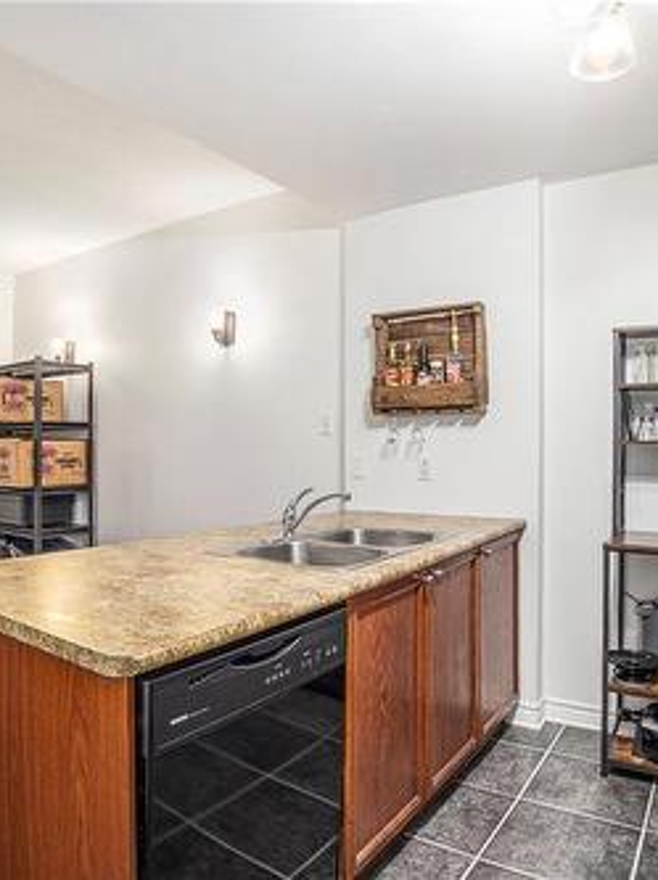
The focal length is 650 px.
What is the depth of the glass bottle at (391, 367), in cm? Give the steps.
Opposite edges: (394, 341), (392, 387)
True span ≈ 22.4 cm
Span in pixels = √((394 - 392)² + (387 - 341)²) = 46 px
Distance = focal length · true span / span in pixels = 650 · 22.4 / 46 = 316.5 cm
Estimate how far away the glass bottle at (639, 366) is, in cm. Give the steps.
Opposite edges: (636, 345), (637, 384)
True span ≈ 16.1 cm
Span in pixels = √((637 - 636)² + (384 - 345)²) = 39 px
Distance = focal length · true span / span in pixels = 650 · 16.1 / 39 = 268.3 cm
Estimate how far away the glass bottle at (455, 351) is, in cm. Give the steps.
Opposite edges: (454, 311), (454, 383)
True span ≈ 33.3 cm
Span in pixels = 383 - 311 = 72 px
Distance = focal length · true span / span in pixels = 650 · 33.3 / 72 = 300.6 cm
